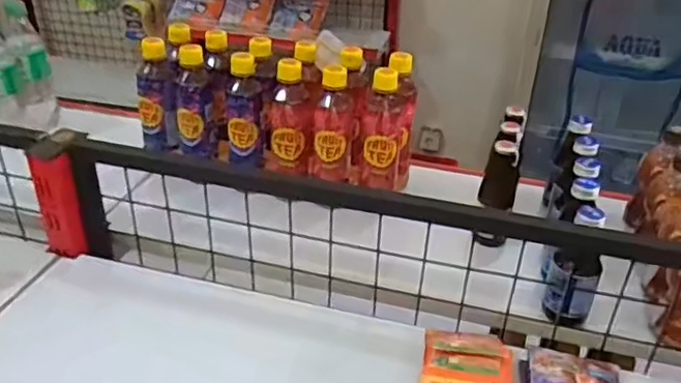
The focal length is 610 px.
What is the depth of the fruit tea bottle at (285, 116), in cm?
83.7
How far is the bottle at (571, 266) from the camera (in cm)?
65.6
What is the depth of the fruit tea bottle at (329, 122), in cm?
82.5
